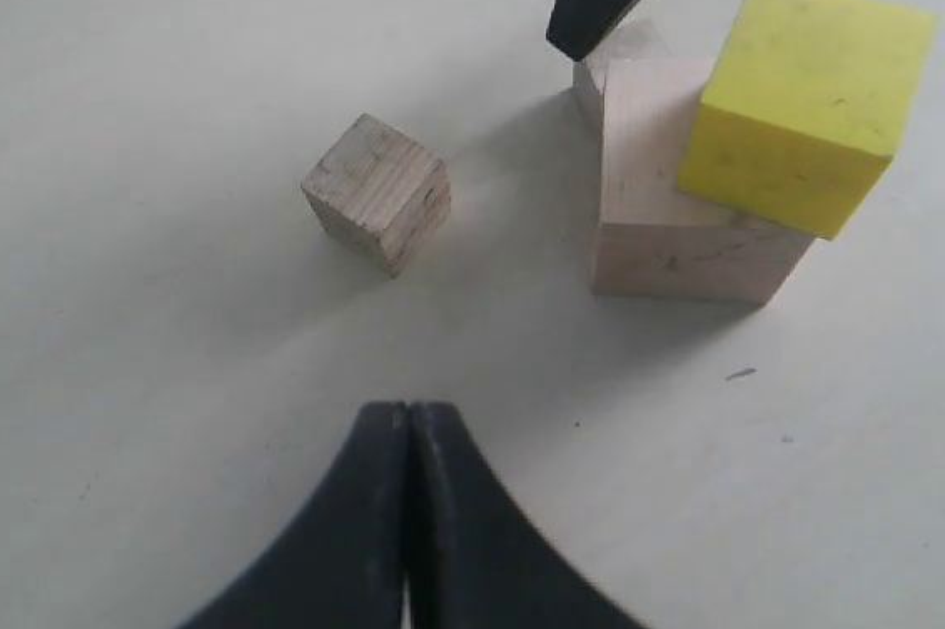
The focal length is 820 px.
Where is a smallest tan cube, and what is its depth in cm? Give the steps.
Pixel: (379, 191)
Opposite edges: (329, 151), (430, 233)
Span in pixels = √((430 - 329)² + (233 - 151)²) = 130 px
True span ≈ 6.5 cm
Depth = focal length · true span / span in pixels = 820 · 6.5 / 130 = 41.0 cm
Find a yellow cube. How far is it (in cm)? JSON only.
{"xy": [805, 102], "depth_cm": 26.6}
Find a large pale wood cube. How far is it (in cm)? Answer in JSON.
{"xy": [668, 244], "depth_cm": 33.6}
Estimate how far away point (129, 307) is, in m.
0.430
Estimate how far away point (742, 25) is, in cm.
28.2
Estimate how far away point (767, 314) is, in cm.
37.9
